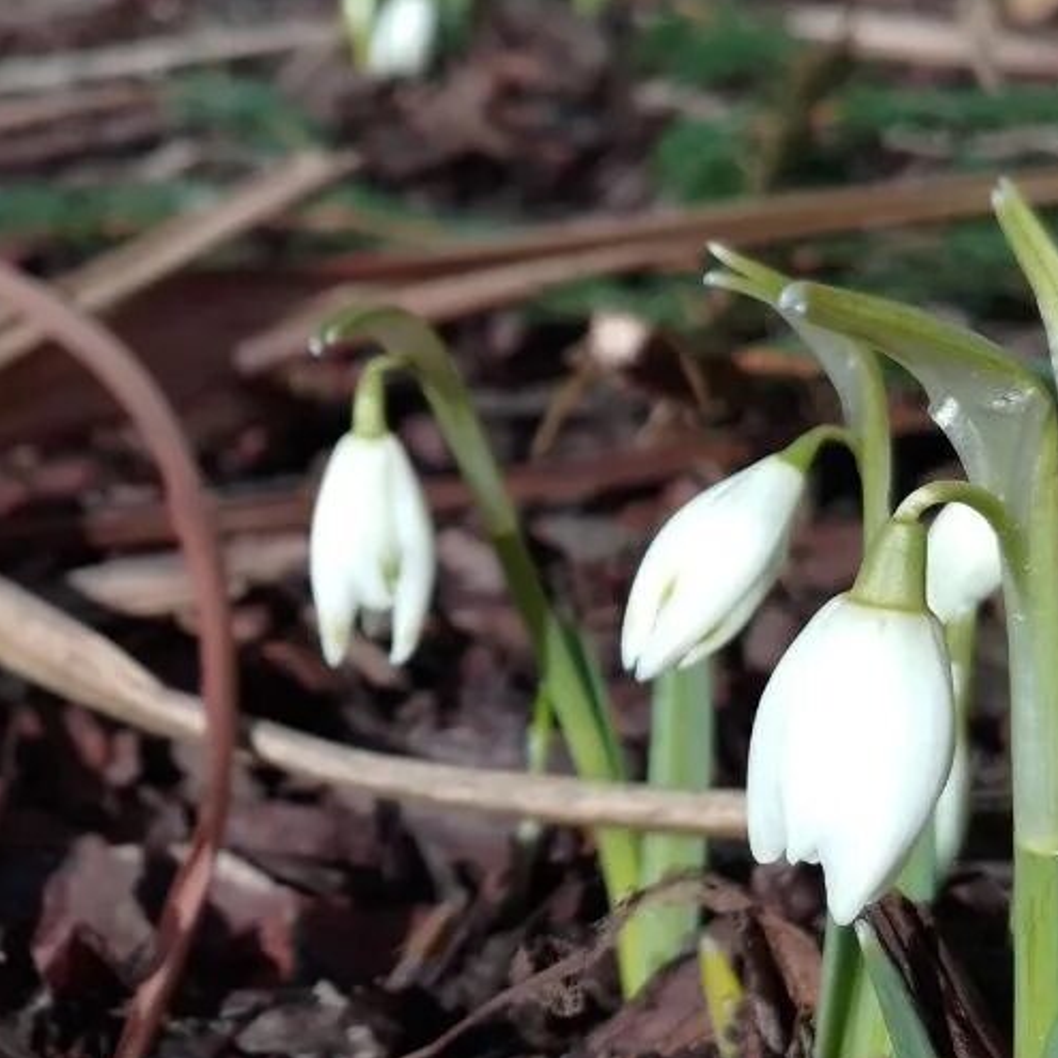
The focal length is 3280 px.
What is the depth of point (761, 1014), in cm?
25.0
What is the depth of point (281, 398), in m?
0.375
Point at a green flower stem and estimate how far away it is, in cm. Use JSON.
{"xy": [514, 556], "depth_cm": 25.6}
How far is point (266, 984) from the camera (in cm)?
28.4
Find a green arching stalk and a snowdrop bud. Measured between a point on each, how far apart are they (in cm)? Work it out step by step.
Green arching stalk: pixel (1033, 614), depth ~ 20.1 cm
Snowdrop bud: pixel (856, 732), depth ~ 19.5 cm
Offset in the image plane ~ 1.4 cm
Depth offset = 20.1 - 19.5 = 0.6 cm
Straight-line distance = sqrt(offset in the image plane**2 + depth offset**2) = sqrt(1.4**2 + 0.6**2) = 1.5 cm
